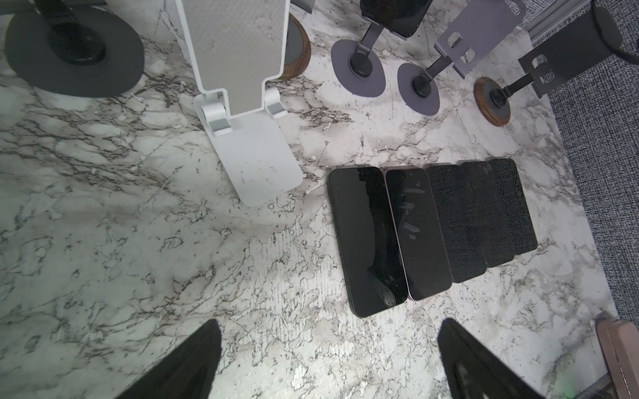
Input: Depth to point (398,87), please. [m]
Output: That's 0.327 m.
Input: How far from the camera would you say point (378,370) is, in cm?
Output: Point (378,370) sits about 22.5 cm away.
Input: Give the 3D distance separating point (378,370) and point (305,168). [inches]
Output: They're about 8.2 in apart.
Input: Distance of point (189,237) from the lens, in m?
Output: Roughly 0.185 m.
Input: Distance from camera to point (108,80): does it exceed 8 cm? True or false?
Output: true
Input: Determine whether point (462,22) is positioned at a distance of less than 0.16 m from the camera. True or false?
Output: false
